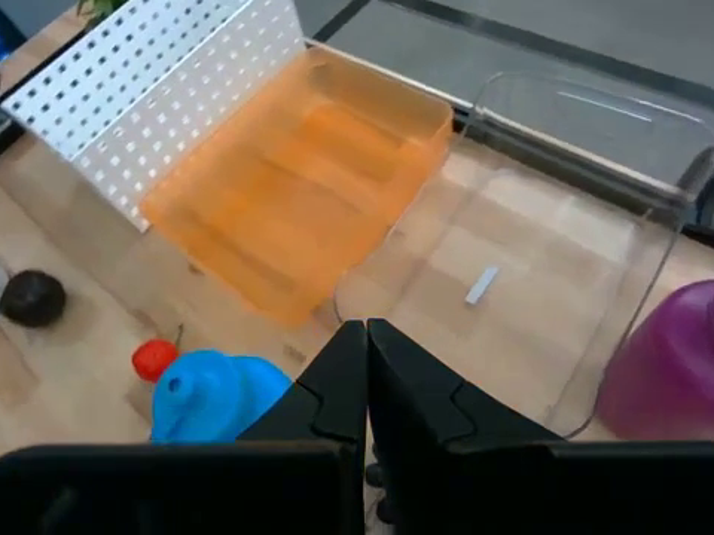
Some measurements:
Compared with the jaws, is the white perforated tray near <186, 72> on the left or the right? Answer: left
sideways offset the orange tray near <281, 201> vs gripper
Write numbers in words. Answer: fifty-nine millimetres left
How far does the arm still need to advance before the fingertips are even with the magenta bottle near <705, 373>? Write numbers in words. Answer: ninety-five millimetres
Lateral shift needed to align the end effector with the magenta bottle near <705, 373>? Write numbers in words. Answer: one hundred sixty-five millimetres right
